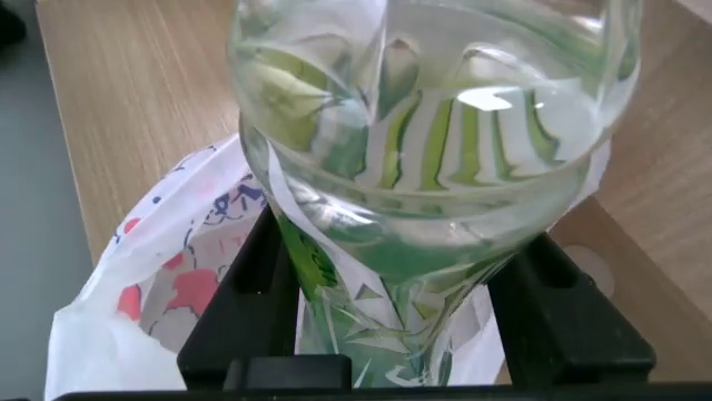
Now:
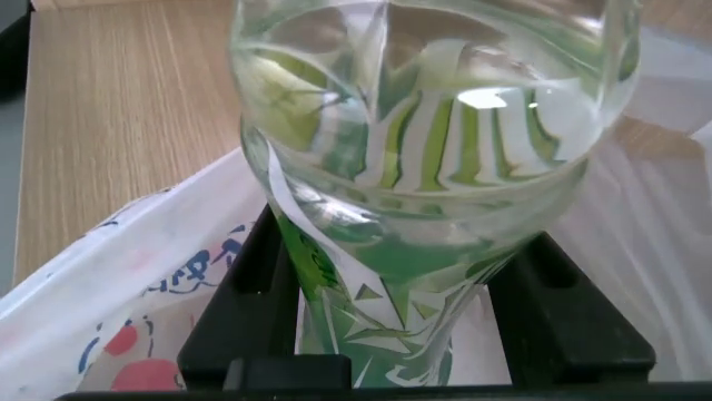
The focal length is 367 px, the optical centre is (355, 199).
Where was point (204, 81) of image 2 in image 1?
[199, 61]
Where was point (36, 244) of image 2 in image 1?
[94, 199]
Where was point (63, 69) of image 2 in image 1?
[77, 57]
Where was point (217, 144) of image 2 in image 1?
[219, 113]
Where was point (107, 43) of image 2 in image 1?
[109, 31]
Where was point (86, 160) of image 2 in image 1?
[116, 134]
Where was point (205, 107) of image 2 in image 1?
[204, 84]
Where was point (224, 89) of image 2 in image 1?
[217, 67]
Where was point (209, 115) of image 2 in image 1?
[209, 90]
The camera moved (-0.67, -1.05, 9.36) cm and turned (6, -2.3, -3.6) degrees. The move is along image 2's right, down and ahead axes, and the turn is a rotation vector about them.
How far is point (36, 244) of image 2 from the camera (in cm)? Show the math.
Match in image 1: (94, 199)
Lens distortion: small
With the camera's turn undone = (94, 199) rotated by (-6, 2.3, 3.6) degrees = (114, 221)
Shift in x = 114 − 36 = 78 px
Pixels from centre = 114 − 355 = -241 px
Depth = (focal length × move right − pixels from centre × move ahead) / shift = (367 × (-0.67) − (-241) × 9.36) / 78 = (-245.89 − (-2255.76)) / 78 = 2009.87 / 78 = 25.8 cm
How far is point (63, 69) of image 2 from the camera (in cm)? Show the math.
Match in image 1: (77, 57)
Lens distortion: small
With the camera's turn undone = (77, 57) rotated by (-6, 2.3, 3.6) degrees = (116, 87)
Shift in x = 116 − 63 = 53 px
Pixels from centre = 116 − 355 = -239 px
Depth = (focal length × move right − pixels from centre × move ahead) / shift = (367 × (-0.67) − (-239) × 9.36) / 53 = (-245.89 − (-2237.04)) / 53 = 1991.15 / 53 = 37.6 cm
